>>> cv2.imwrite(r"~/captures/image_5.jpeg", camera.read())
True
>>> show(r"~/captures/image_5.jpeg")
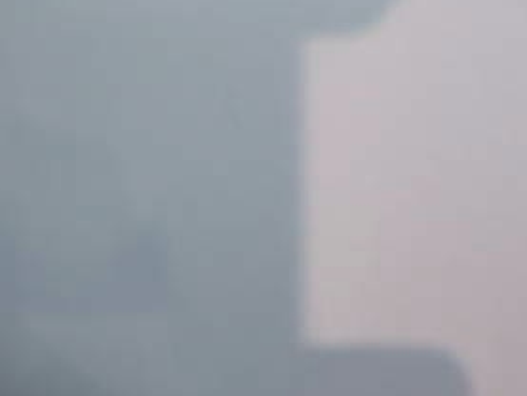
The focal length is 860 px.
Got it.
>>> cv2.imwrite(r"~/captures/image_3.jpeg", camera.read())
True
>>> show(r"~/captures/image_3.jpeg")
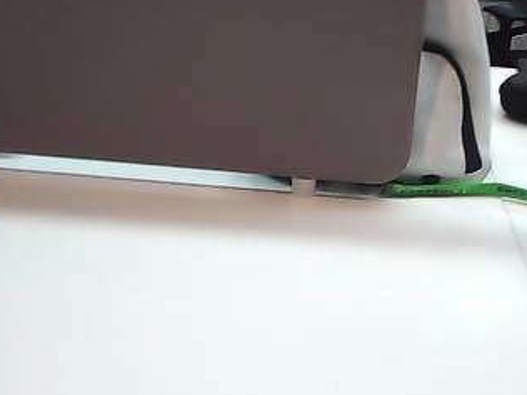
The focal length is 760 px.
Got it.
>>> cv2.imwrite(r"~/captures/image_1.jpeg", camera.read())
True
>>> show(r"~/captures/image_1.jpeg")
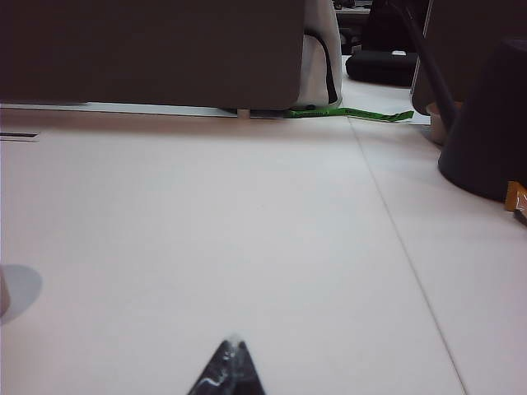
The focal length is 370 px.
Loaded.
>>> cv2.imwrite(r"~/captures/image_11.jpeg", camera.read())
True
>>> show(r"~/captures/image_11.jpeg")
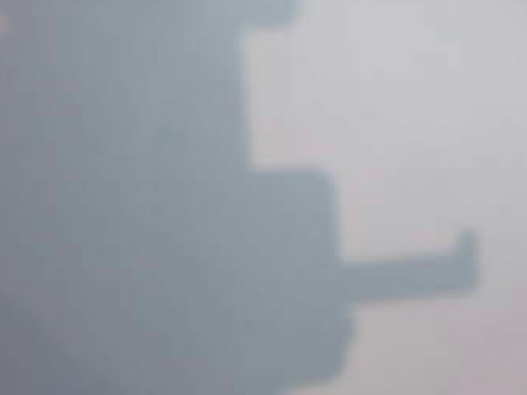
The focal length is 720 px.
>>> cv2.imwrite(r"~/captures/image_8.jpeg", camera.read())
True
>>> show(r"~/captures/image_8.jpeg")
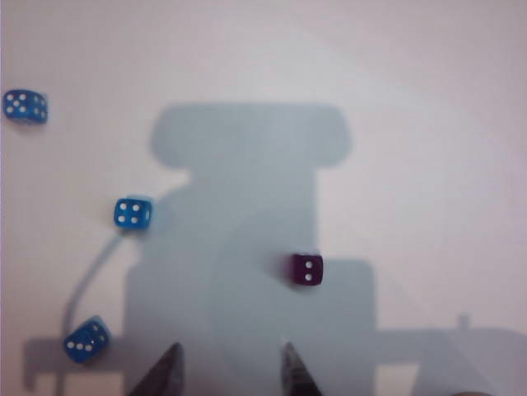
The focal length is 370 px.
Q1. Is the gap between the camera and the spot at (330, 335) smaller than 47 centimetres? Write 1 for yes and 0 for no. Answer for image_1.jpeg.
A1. 1

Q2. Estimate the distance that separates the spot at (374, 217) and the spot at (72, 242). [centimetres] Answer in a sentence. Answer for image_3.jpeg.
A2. They're about 27.1 centimetres apart.

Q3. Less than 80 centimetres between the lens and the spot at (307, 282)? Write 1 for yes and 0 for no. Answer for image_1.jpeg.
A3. 1

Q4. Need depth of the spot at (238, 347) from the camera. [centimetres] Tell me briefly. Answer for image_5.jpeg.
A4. 11.1 centimetres or so.

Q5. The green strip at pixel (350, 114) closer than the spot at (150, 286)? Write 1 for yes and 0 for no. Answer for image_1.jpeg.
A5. 0

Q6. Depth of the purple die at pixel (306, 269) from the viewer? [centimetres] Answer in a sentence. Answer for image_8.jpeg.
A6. The purple die at pixel (306, 269) sits about 14.7 centimetres away.

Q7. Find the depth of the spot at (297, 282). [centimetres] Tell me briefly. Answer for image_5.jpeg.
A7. 11.2 centimetres from the camera.

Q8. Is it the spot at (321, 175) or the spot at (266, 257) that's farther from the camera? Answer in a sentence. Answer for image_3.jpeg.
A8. I'd go with the spot at (321, 175).

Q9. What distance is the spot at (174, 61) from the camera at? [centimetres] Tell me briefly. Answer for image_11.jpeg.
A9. Roughly 21.3 centimetres from the viewpoint.

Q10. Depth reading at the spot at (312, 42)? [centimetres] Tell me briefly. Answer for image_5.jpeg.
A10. Looks like 10.9 centimetres.

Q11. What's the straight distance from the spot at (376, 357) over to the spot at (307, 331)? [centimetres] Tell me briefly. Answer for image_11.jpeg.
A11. About 2.5 centimetres apart.

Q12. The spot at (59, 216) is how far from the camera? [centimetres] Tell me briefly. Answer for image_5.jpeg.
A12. Depth: 10.6 centimetres.

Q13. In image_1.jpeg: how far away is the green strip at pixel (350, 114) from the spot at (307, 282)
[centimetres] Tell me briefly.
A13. approx 48.8 centimetres

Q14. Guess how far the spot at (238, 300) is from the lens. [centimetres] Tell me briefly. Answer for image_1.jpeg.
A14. Looks like 30.6 centimetres.

